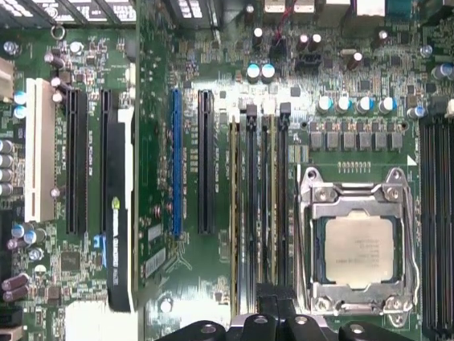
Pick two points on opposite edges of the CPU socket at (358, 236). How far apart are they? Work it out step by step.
Physical span ≈ 8.2 cm
Endpoints: (358, 183), (358, 314)
Span in pixels = 314 - 183 = 131 px
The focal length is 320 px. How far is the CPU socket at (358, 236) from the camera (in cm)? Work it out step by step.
Depth = focal length · physical span / span in pixels = 320 · 8.2 / 131 = 20.0 cm
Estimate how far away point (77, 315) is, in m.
0.19
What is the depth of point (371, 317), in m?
0.20
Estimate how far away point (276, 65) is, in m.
0.21
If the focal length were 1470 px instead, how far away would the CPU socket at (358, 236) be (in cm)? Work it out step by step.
Depth = focal length · physical span / span in pixels = 1470 · 8.2 / 131 = 92.0 cm
